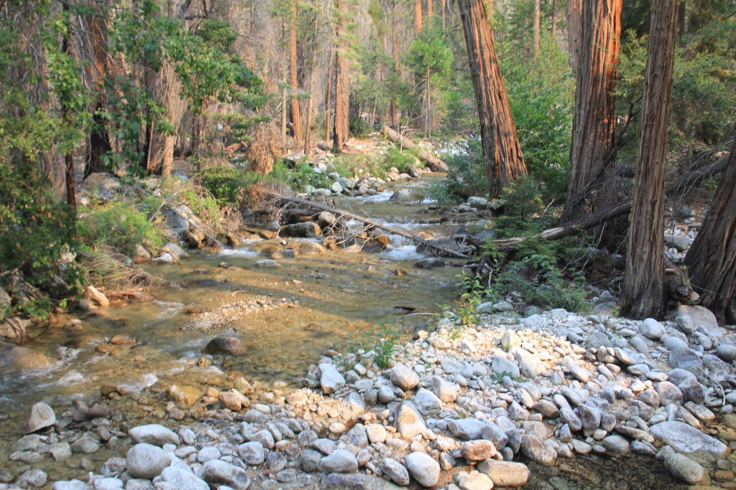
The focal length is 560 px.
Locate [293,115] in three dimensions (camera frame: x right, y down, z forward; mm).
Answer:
(-3129, -5447, 23481)

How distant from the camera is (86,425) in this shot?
4.40m

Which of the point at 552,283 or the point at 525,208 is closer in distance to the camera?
the point at 552,283

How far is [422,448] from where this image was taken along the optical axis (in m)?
3.97

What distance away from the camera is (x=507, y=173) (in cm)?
954

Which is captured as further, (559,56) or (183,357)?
(559,56)

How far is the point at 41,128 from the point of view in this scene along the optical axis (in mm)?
5749

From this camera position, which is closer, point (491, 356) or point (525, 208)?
point (491, 356)

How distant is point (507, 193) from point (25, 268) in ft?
22.1

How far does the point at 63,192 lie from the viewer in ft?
23.6

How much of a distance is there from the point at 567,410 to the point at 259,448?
7.78 feet

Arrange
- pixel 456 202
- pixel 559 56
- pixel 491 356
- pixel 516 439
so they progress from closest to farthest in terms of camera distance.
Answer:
1. pixel 516 439
2. pixel 491 356
3. pixel 456 202
4. pixel 559 56

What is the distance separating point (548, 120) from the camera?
10.9m

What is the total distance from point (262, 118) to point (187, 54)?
7.26 m

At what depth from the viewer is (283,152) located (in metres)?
17.8

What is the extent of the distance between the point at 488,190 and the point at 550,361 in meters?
6.06

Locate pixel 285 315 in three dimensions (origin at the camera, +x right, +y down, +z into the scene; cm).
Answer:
(-105, 90, 717)

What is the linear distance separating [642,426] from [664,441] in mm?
185

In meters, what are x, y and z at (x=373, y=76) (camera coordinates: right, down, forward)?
(0.33, -10.14, 33.68)

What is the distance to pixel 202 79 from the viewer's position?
632 cm

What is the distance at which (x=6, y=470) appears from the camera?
147 inches

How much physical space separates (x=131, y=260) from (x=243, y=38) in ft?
24.4

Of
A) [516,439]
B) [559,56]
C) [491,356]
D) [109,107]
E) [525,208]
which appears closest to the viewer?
[516,439]
